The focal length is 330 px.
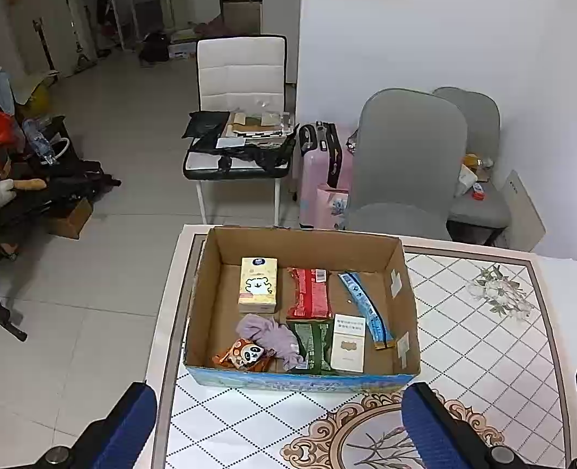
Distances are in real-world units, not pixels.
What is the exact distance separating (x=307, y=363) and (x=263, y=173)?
941mm

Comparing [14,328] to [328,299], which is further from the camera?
[14,328]

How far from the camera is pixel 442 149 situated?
3.291 ft

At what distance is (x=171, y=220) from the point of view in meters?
1.65

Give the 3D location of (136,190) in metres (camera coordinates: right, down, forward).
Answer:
(-0.884, -0.284, 1.810)

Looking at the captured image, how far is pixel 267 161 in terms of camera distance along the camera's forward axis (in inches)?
50.19

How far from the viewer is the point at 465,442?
0.222 feet

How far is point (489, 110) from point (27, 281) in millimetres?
2419

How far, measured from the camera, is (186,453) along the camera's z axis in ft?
1.36

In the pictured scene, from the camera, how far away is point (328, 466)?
41.2 centimetres

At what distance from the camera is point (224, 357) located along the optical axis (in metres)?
0.48

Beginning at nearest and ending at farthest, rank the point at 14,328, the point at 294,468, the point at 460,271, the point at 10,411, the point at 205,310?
1. the point at 294,468
2. the point at 205,310
3. the point at 460,271
4. the point at 10,411
5. the point at 14,328

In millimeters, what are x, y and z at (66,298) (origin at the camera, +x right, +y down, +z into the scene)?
(-1079, 269, 1337)

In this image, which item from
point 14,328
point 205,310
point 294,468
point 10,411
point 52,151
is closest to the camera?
point 294,468

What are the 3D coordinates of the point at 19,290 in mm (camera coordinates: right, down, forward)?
(-1447, 234, 1349)

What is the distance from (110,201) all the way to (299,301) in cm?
162.4

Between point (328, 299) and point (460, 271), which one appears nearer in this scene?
point (328, 299)

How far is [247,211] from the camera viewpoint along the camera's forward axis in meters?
1.70

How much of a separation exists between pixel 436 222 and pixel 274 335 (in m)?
0.87

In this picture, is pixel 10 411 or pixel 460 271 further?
pixel 10 411

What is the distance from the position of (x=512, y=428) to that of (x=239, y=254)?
621 mm

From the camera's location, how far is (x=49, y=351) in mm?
1160

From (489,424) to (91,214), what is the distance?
6.568 feet
